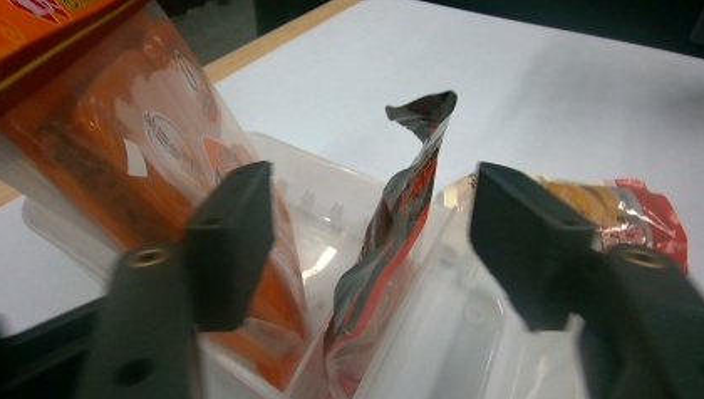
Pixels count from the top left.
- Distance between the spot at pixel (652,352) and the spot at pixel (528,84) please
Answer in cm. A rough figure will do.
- 44cm
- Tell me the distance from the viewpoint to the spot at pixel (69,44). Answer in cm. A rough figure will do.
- 9cm
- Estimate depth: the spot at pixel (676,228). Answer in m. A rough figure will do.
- 0.25m
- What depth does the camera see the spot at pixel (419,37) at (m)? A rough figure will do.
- 0.51m
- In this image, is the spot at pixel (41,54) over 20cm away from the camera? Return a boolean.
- false
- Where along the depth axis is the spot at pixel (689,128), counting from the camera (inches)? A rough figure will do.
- 15in
